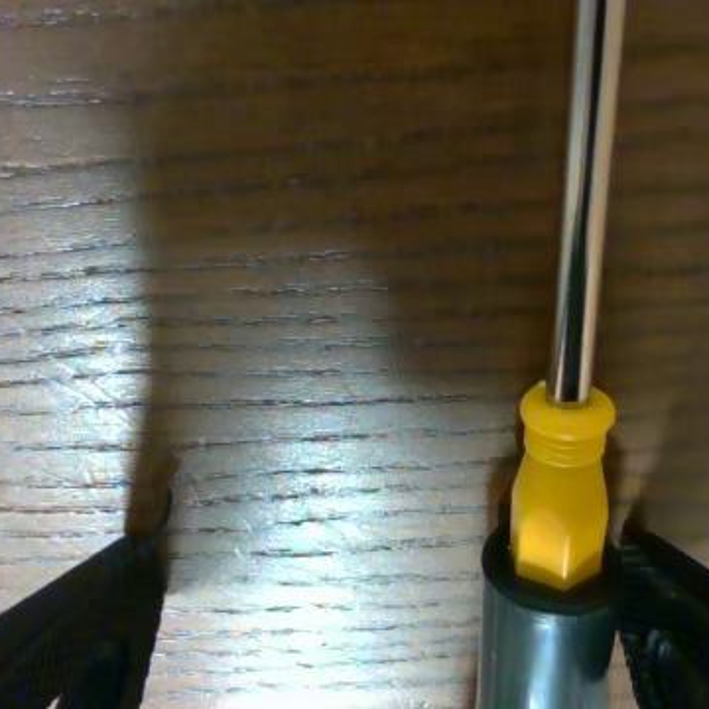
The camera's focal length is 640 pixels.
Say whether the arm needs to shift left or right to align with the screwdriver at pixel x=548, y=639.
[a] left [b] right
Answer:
[b] right
